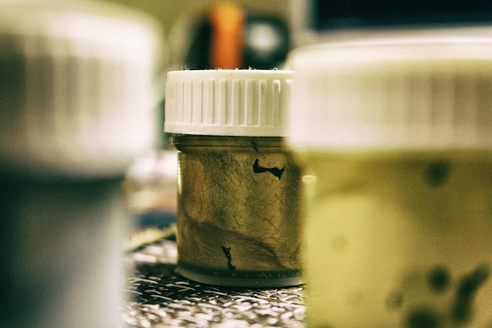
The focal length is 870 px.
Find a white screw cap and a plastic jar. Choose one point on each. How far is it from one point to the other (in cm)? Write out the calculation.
White screw cap: pixel (227, 102), depth ≈ 17.6 cm
Plastic jar: pixel (235, 177), depth ≈ 17.7 cm
Offset in the image plane ≈ 1.5 cm
Depth offset = 17.7 - 17.6 = 0.1 cm
Total distance = √(offset in the image plane² + depth offset²) = √(1.5² + 0.1²) = 1.5 cm
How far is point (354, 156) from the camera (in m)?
0.13
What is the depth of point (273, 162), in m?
0.18
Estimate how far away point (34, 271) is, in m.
0.12
